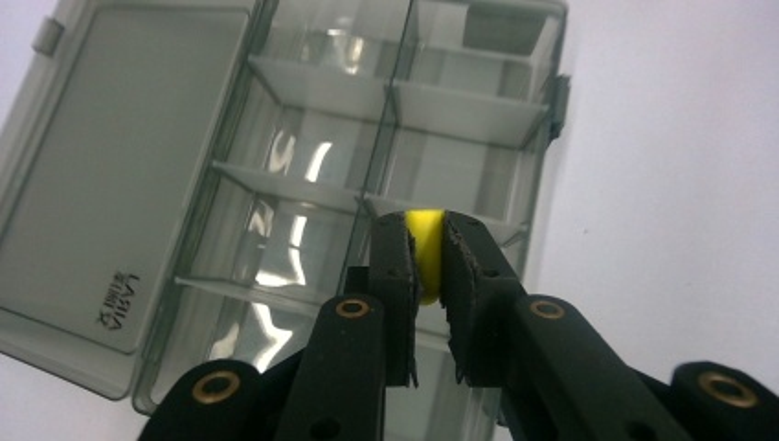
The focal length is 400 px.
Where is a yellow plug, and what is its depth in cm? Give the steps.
Pixel: (423, 219)
Edge pixels: (425, 210), (425, 304)
Size in pixels = 304 − 210 = 94 px
True size ≈ 2.2 cm
Depth = focal length × true size ÷ size in pixels = 400 × 2.2 ÷ 94 = 9.4 cm
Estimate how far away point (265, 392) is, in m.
0.06
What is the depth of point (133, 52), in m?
0.22
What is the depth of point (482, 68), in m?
0.20
